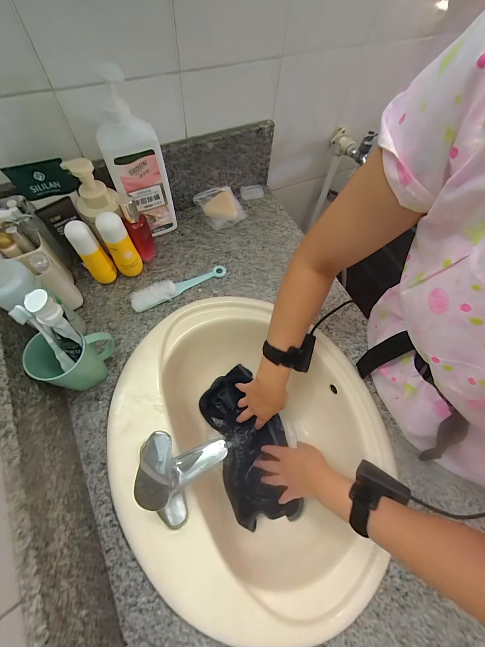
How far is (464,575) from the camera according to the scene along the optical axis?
0.815 feet

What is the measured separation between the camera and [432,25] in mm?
628

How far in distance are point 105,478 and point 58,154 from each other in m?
0.56

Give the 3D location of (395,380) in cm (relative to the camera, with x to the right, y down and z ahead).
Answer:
(24.2, 9.0, 43.2)

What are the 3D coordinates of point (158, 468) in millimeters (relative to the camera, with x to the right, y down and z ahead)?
(-118, 204, 384)

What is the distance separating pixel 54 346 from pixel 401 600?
2.048 ft

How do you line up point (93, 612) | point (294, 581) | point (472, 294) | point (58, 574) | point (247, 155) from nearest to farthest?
point (472, 294) → point (58, 574) → point (93, 612) → point (294, 581) → point (247, 155)

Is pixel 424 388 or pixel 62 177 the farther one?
pixel 62 177

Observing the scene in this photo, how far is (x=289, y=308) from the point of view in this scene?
42.7cm

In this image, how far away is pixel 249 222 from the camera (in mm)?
663

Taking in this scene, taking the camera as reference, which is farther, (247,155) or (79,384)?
(247,155)

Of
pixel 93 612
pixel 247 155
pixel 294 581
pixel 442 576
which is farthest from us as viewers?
pixel 247 155

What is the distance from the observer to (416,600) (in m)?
0.39

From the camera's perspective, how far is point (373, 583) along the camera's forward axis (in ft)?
1.26

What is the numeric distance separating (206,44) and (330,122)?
0.43m

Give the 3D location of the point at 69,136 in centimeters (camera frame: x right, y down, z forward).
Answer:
(-28.9, -31.3, 45.5)

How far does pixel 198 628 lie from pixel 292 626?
0.408 ft

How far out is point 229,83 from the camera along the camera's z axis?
1.809 feet

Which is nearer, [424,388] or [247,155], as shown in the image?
[424,388]

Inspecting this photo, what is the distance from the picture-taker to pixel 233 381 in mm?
605

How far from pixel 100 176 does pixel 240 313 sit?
0.36m

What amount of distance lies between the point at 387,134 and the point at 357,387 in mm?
417

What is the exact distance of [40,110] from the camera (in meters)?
0.41
